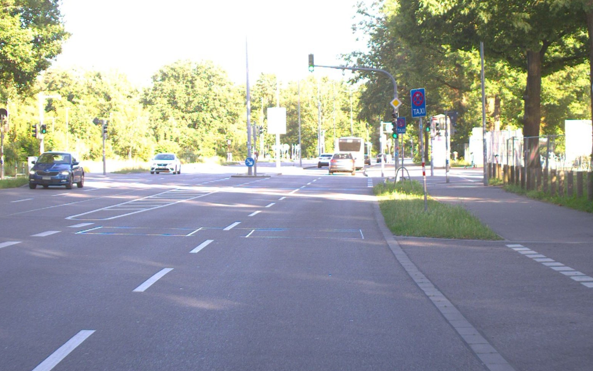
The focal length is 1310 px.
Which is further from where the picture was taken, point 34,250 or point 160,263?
point 34,250

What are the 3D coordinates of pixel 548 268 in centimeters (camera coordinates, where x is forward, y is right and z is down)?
(1747, 336, 110)

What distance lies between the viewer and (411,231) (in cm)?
2559

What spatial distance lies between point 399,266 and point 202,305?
17.8 feet

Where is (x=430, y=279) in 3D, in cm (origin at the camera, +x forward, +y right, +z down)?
(1606, 165, 115)

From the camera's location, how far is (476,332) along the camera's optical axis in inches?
450

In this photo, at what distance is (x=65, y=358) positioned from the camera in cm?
966

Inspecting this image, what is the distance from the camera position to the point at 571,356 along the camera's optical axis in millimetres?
10013

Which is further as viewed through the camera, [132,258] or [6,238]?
[6,238]

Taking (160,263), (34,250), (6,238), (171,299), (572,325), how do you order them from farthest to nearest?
(6,238)
(34,250)
(160,263)
(171,299)
(572,325)

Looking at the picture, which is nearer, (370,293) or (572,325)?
(572,325)

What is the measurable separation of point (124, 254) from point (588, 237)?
27.2ft

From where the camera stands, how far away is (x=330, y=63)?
6021cm

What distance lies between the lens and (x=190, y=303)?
43.5ft

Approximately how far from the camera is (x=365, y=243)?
22.7m

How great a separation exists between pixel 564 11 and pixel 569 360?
32.4m

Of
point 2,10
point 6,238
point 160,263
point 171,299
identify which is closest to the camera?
point 171,299

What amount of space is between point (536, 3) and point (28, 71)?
29.8 m

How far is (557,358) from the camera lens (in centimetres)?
993

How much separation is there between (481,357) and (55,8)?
5109cm

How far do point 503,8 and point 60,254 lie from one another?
25.1 meters

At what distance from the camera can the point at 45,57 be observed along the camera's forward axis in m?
57.0

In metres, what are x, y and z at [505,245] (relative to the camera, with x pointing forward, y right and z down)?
(21.67, 3.46, 0.98)
